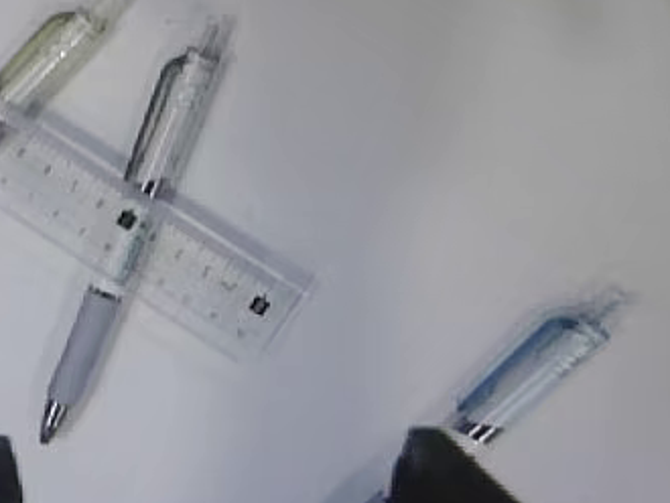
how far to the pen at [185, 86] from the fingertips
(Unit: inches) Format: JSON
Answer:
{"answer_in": 8.2}
